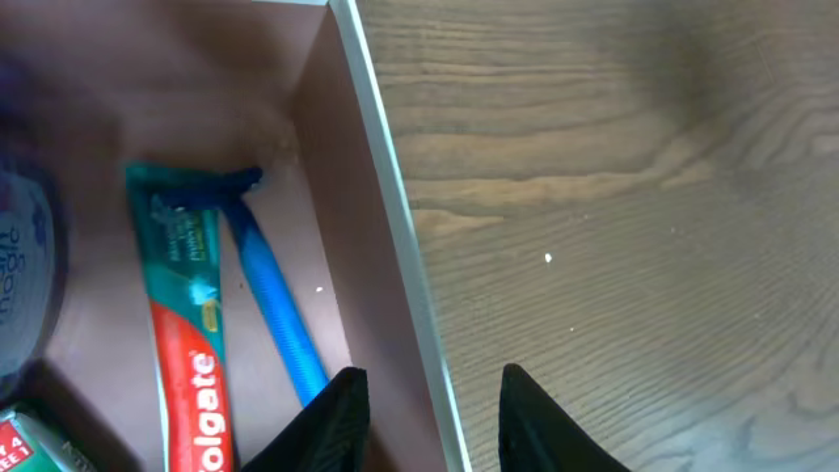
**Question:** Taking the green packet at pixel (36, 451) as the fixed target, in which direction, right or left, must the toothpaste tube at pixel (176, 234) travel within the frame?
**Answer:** left

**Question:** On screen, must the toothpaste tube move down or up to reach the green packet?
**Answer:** down

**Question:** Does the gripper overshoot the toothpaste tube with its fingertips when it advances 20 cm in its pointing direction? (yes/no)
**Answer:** yes

